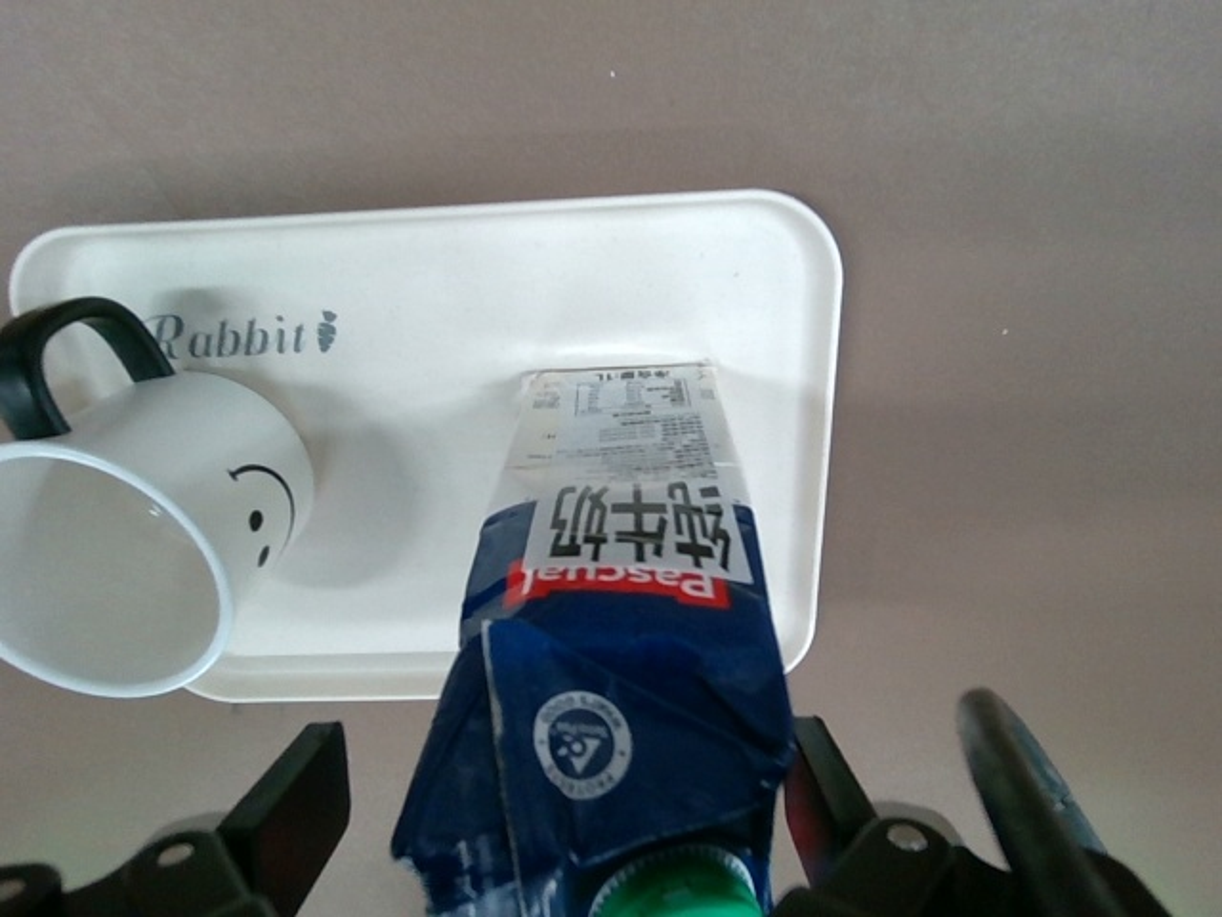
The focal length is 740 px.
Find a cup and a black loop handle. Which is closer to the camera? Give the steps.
Cup: at (138, 591), depth ≈ 25.8 cm
Black loop handle: at (31, 411), depth ≈ 21.9 cm
Compare the depths: 21.9 < 25.8
Closer: black loop handle
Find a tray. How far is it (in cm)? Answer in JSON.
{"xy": [392, 329], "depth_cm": 28.2}
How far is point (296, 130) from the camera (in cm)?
25.5
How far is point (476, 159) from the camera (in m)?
0.258
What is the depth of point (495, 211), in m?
0.262
